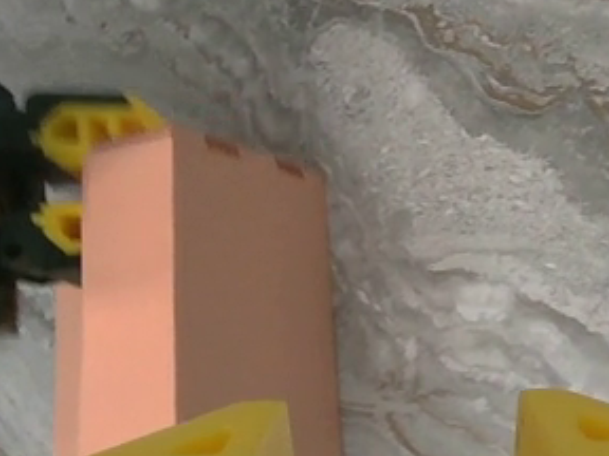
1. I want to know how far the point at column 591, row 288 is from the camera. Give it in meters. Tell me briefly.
Close to 0.29m.
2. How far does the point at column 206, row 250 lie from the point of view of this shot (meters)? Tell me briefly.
0.30m.
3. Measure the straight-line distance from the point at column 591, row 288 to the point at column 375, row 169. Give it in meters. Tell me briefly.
Just about 0.11m.
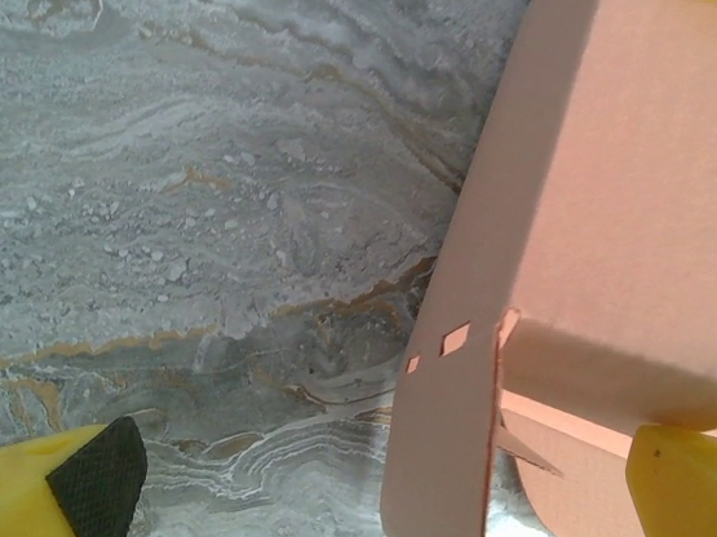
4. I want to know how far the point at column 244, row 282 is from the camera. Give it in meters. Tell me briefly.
Close to 0.16m.
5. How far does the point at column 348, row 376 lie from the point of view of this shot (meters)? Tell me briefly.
0.17m.
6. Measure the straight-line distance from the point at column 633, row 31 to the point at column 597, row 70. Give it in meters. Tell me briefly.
Just about 0.01m.
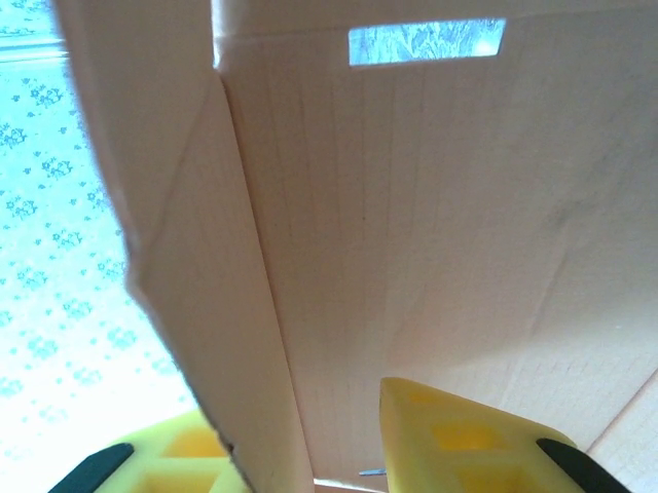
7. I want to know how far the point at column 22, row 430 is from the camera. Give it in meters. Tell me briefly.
Close to 0.65m.
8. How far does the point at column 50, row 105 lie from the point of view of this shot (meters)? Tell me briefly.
0.64m.
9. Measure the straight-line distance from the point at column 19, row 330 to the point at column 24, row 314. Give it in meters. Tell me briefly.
Just about 0.03m.
